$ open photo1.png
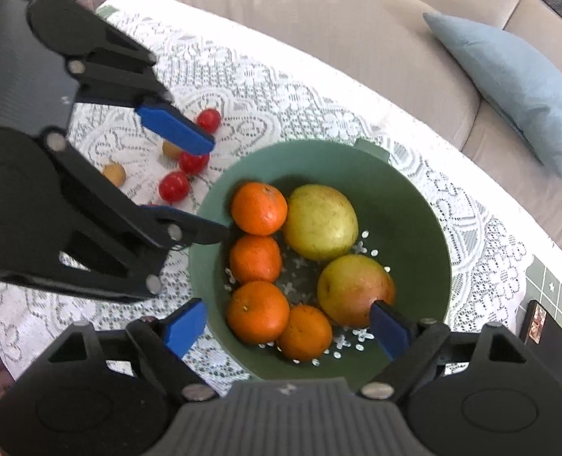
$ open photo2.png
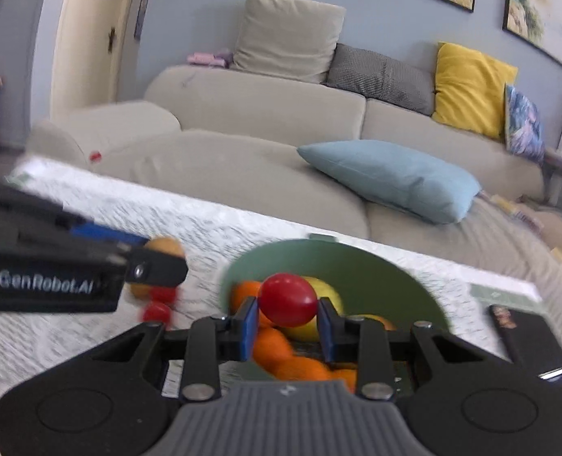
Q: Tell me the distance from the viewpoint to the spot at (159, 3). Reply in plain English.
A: The depth of the spot at (159, 3) is 48.4 inches.
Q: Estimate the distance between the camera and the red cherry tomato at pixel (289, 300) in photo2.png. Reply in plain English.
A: The camera sees the red cherry tomato at pixel (289, 300) in photo2.png at a depth of 5.3 inches.
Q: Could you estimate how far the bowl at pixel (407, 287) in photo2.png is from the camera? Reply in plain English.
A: Seen from the camera, the bowl at pixel (407, 287) in photo2.png lies at a depth of 11.1 inches.
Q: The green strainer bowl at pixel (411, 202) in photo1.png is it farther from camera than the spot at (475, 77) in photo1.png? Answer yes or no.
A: No
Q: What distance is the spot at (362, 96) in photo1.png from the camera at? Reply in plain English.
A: The estimated depth of the spot at (362, 96) in photo1.png from the camera is 16.0 inches.
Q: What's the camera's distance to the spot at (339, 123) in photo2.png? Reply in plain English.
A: The camera sees the spot at (339, 123) in photo2.png at a depth of 45.5 inches.
